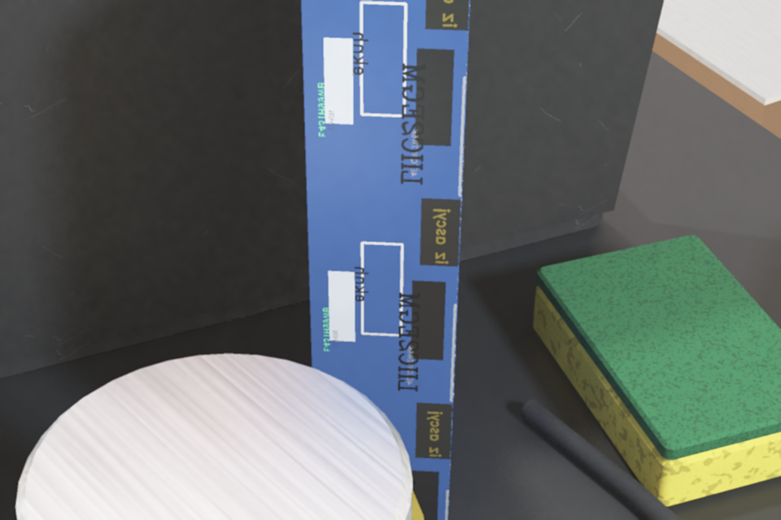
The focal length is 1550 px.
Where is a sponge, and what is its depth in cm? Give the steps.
Pixel: (669, 364)
Edges: (595, 416), (757, 304)
Apparent size = √((757 − 595)² + (416 − 304)²) = 197 px
Real size ≈ 6.4 cm
Distance = focal length × real size ÷ apparent size = 1550 × 6.4 ÷ 197 = 50.4 cm
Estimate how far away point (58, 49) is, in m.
0.421
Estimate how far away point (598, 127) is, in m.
0.533
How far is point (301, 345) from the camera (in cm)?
51.8
